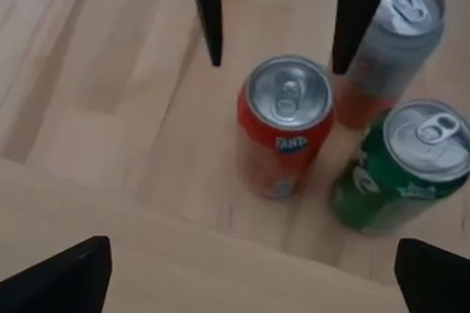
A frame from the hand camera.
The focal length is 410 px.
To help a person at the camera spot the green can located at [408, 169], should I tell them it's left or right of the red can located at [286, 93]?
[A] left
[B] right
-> B
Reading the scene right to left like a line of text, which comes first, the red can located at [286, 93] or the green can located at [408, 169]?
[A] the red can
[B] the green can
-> B
